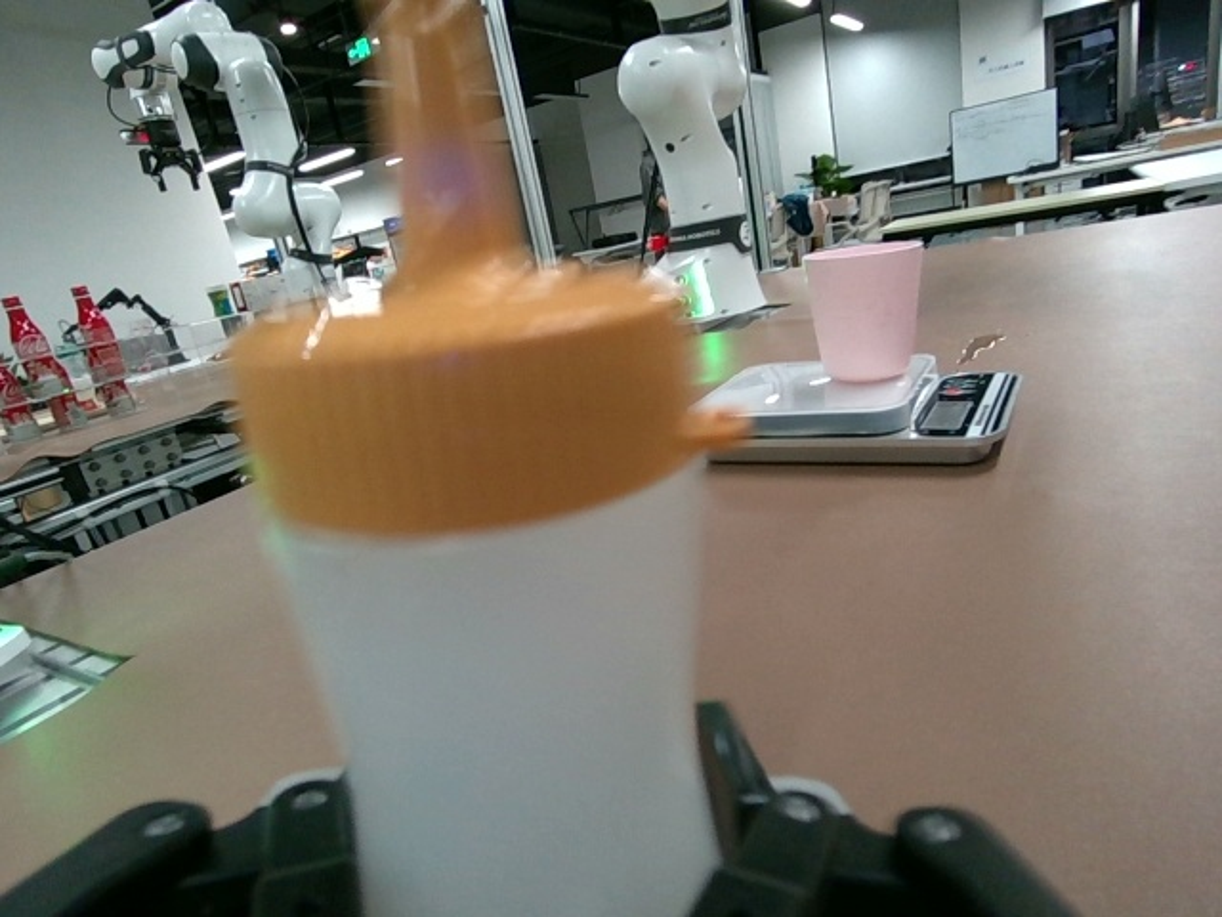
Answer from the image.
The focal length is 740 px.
Query: What does the pink cup at pixel x=863, y=285 measure across?
Result: 6.4 cm
Query: What is the distance between the camera and the pink cup at pixel x=863, y=285?
Result: 45.9 cm
Query: how far away is the bottle at pixel x=104, y=354 from the camera in this shot
Result: 144.2 cm
